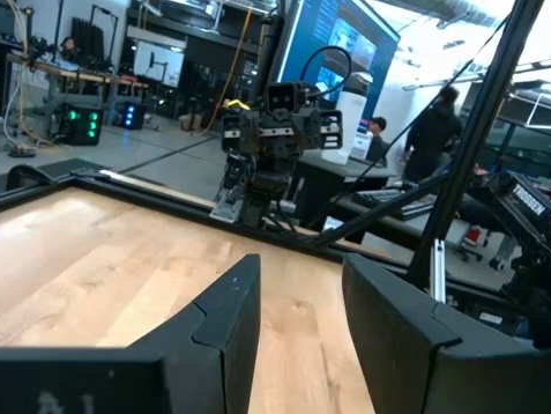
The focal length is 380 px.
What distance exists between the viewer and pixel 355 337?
0.10 metres

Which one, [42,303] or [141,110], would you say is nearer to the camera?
[42,303]

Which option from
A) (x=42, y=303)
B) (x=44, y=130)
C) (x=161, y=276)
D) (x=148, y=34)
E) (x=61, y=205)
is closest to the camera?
(x=42, y=303)

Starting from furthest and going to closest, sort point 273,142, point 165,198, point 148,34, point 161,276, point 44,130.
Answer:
point 148,34 > point 44,130 > point 165,198 > point 273,142 > point 161,276

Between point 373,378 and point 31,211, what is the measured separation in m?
0.63

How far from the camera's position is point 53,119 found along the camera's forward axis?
4.11 metres

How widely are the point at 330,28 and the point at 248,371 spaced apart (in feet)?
4.07

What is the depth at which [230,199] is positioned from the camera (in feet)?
2.79

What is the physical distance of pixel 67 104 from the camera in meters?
4.03

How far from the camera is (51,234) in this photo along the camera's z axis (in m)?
0.52

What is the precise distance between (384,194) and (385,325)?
42.64 inches

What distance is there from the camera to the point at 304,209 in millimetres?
1101

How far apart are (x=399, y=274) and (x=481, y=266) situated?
3832 mm

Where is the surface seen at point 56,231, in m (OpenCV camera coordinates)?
(-0.319, 0.036, 0.531)

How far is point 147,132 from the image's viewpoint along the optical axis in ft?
18.20

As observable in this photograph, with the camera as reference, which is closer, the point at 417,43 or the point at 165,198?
the point at 165,198

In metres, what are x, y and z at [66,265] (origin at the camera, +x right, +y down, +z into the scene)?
(-0.263, 0.073, 0.459)

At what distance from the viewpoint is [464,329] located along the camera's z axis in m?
0.06

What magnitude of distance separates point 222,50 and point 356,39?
14.178 feet

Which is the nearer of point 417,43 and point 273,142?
point 273,142

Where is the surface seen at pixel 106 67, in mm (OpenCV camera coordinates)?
(-2161, -1781, 4713)

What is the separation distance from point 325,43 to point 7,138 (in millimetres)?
3600

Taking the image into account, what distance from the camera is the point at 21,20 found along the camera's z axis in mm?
3509
